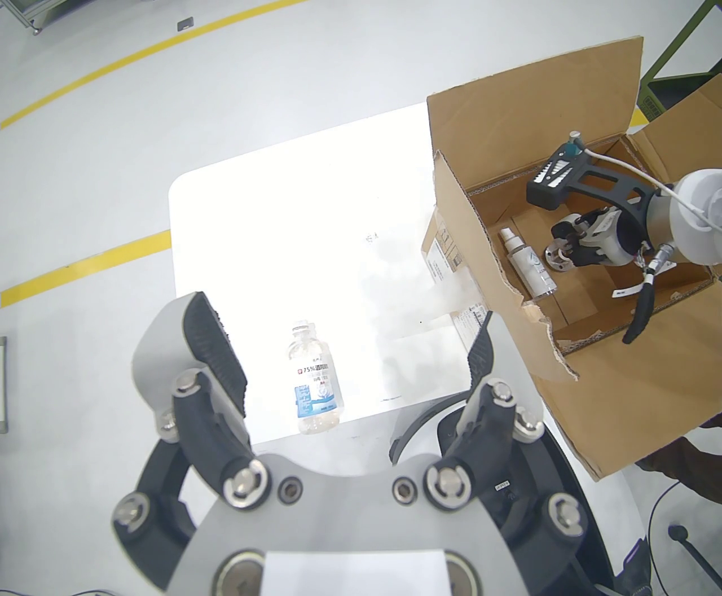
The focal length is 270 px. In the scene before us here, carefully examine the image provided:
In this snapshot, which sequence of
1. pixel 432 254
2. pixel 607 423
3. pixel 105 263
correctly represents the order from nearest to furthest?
pixel 607 423, pixel 432 254, pixel 105 263

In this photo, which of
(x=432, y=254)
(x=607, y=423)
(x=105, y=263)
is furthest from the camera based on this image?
(x=105, y=263)

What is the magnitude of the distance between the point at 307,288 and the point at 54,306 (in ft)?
4.843

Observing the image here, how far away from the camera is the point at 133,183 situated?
49.25 inches

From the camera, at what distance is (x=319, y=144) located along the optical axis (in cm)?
54.5

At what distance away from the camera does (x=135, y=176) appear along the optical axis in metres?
1.258

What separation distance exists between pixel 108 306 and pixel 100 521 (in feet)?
2.938

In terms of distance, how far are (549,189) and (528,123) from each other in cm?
11.2

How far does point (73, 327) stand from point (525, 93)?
1738 mm

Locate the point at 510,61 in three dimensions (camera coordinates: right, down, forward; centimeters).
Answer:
(78.2, -116.3, 122.1)

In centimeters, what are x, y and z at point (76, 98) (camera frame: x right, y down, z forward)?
(-159.3, -117.2, 138.9)

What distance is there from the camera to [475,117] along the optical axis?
11.87 inches

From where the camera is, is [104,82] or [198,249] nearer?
[198,249]

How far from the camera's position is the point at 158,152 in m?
1.270

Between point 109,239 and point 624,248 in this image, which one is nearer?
point 624,248

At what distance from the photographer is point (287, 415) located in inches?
18.63

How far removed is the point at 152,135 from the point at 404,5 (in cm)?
149.0

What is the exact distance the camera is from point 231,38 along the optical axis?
1.364 m

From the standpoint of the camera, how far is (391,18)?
1316mm

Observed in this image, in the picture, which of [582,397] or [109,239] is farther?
[109,239]

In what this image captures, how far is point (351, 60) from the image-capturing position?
128.0 cm

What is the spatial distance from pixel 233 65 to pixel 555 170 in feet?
5.628

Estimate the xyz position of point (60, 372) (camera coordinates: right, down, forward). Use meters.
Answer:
(-1.301, 0.325, 1.116)
